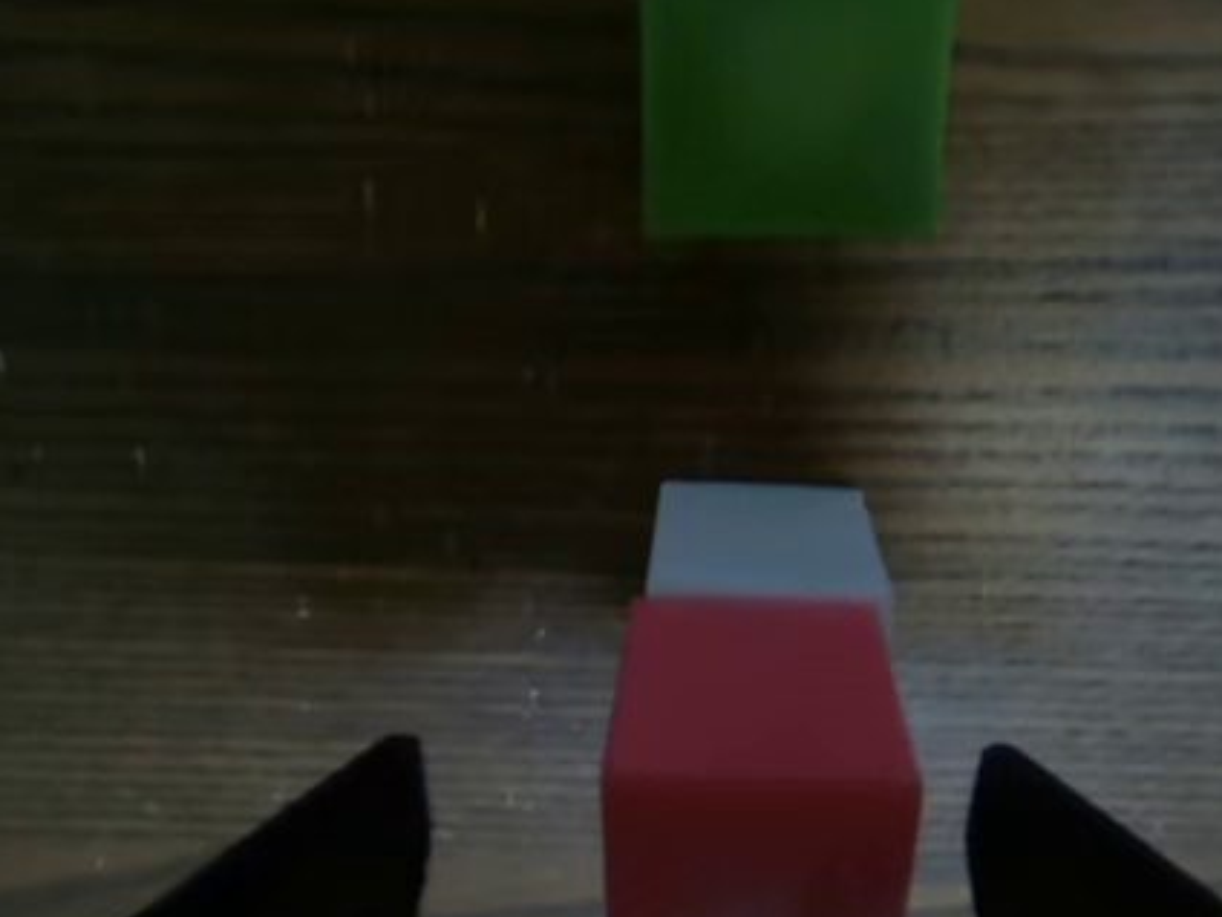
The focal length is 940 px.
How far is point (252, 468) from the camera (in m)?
0.120
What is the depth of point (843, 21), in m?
0.075
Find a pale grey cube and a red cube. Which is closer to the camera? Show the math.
Pale grey cube: pixel (768, 546), depth ≈ 10.6 cm
Red cube: pixel (753, 782), depth ≈ 7.2 cm
Depths: 7.2 < 10.6
Answer: red cube
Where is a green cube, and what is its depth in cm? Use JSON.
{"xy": [799, 79], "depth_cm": 7.7}
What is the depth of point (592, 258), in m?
0.109
